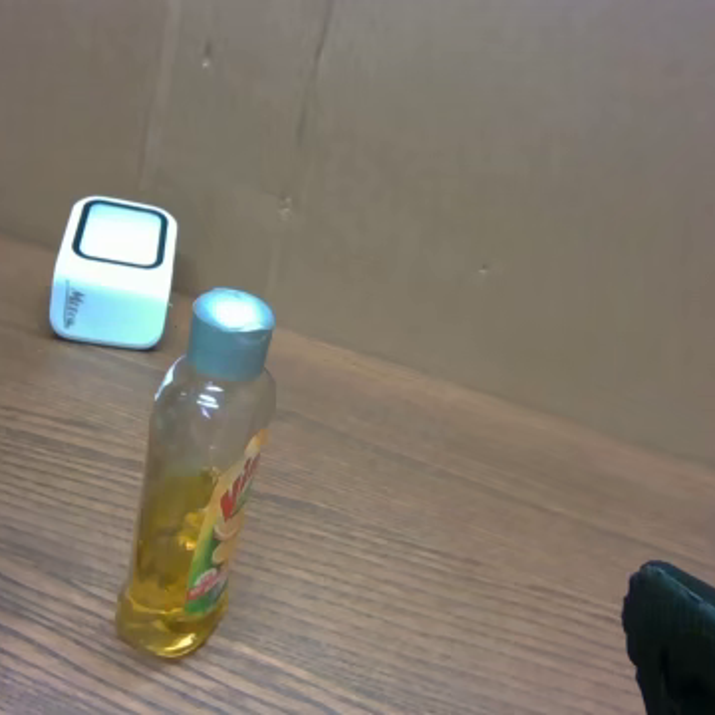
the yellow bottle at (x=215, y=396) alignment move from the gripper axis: Left: 39 millimetres; down: 43 millimetres.
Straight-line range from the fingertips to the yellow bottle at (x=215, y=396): 152 millimetres.
